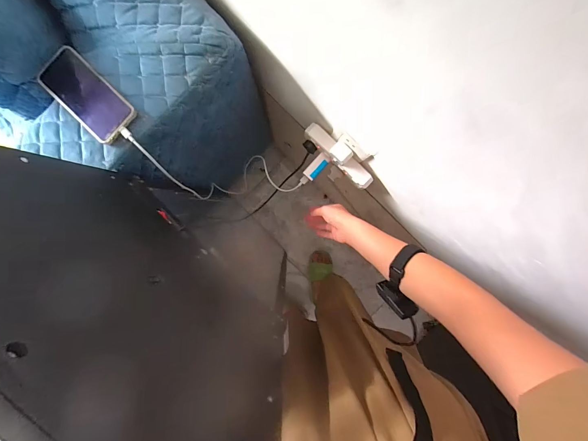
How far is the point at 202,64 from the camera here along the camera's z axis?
1.602 feet

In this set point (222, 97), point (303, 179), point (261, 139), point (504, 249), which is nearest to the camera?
point (504, 249)

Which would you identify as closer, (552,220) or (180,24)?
(552,220)

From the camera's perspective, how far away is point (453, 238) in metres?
0.577

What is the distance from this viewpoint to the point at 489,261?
1.704 feet

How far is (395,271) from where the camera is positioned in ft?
1.469

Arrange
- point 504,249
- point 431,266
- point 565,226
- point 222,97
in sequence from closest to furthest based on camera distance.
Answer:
1. point 565,226
2. point 431,266
3. point 504,249
4. point 222,97

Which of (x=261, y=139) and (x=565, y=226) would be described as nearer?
(x=565, y=226)

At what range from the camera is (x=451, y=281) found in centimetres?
36.4

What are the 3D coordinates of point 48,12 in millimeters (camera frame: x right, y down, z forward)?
(-468, -397, 561)

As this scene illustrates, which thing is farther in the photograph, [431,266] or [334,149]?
[334,149]

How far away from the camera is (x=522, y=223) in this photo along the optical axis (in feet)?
1.111

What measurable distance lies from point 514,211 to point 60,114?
69.4 centimetres

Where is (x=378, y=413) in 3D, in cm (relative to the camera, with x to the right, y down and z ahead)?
(13.5, 30.6, 46.2)

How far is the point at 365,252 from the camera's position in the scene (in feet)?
1.727

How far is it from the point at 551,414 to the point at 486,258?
1.361ft

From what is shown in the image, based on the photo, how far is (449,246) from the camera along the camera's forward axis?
2.079ft

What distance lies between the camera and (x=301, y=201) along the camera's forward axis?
1406 mm

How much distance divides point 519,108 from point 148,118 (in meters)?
0.509

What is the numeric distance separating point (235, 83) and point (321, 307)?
0.620m

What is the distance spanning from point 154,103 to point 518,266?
64.1 centimetres

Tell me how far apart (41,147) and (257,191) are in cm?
93.7

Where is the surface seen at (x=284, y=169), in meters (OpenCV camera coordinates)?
(-0.043, -0.238, 1.350)
